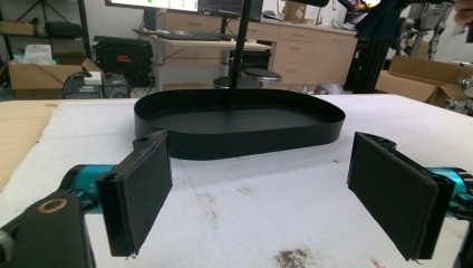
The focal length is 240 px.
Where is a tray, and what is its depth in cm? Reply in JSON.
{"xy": [222, 124], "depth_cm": 35.0}
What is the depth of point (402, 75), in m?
2.190
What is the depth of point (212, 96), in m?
0.388
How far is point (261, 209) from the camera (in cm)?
19.9
